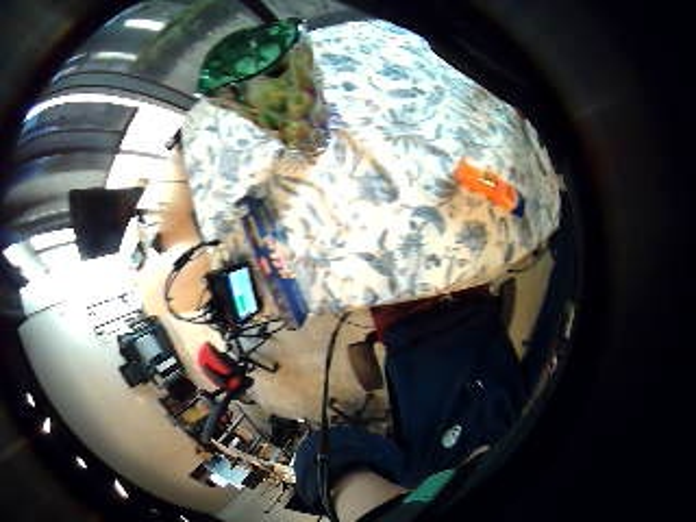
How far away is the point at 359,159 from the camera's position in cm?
28.5

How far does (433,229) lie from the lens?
265 millimetres

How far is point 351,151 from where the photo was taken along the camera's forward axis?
0.29 meters

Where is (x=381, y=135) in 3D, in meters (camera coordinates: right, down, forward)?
(0.163, -0.255, 0.254)

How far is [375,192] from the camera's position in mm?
292

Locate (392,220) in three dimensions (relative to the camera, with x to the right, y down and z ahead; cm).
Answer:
(18.1, -8.7, 29.4)

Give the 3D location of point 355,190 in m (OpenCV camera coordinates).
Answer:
(0.112, -0.148, 0.305)

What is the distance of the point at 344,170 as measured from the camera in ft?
0.99

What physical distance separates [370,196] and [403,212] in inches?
2.73

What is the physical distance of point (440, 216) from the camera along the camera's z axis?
0.25 meters

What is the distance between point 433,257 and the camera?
0.28 m

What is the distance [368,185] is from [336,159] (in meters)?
0.09

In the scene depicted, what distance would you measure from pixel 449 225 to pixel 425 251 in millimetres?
73

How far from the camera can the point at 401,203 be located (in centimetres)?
27.9

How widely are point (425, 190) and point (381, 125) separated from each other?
0.16 meters

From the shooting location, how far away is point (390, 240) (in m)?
0.30

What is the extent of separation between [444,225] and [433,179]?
9.0 cm
